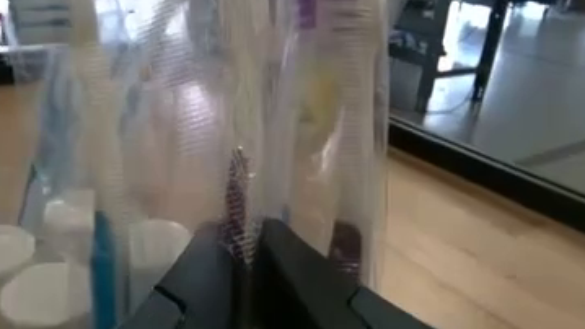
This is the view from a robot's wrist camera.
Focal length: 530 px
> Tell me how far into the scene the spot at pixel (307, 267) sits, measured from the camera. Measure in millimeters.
Looks like 84 millimeters.
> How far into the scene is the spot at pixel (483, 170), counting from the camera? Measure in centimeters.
About 42.9 centimeters from the camera.
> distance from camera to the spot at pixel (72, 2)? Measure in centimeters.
I'd say 10.6 centimeters.
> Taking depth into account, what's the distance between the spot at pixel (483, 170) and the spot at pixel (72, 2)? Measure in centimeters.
About 37.5 centimeters.
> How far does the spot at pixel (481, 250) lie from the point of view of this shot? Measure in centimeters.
34.6 centimeters.
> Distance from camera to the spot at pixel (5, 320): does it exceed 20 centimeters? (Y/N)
N
